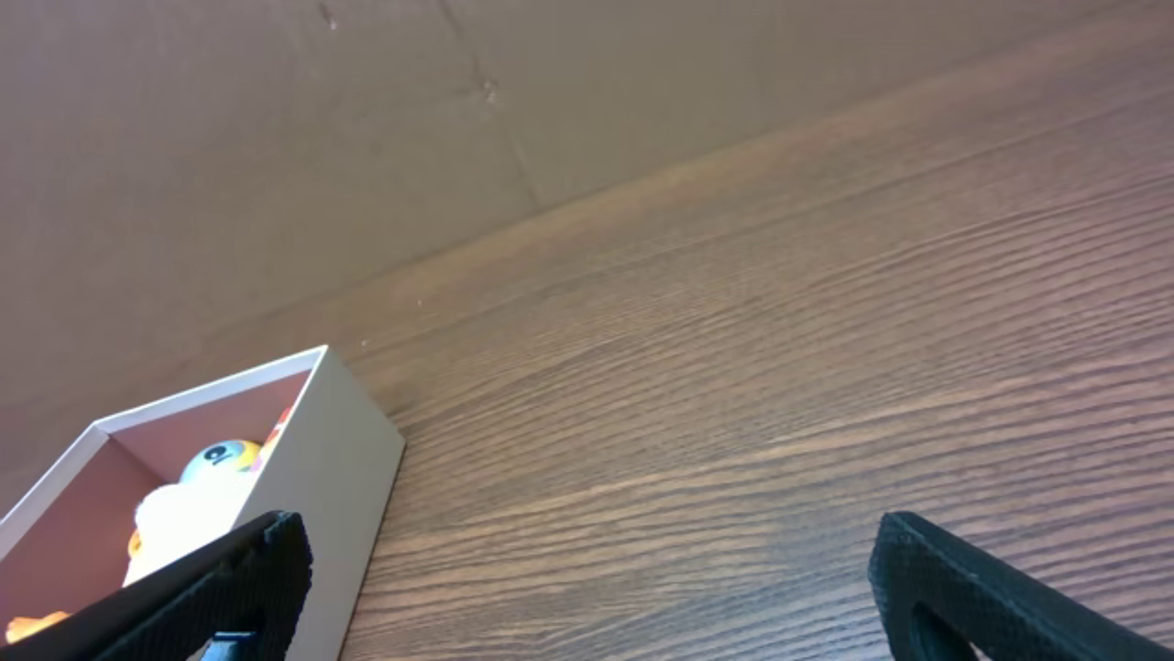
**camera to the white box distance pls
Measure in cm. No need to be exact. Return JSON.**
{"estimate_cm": 33}

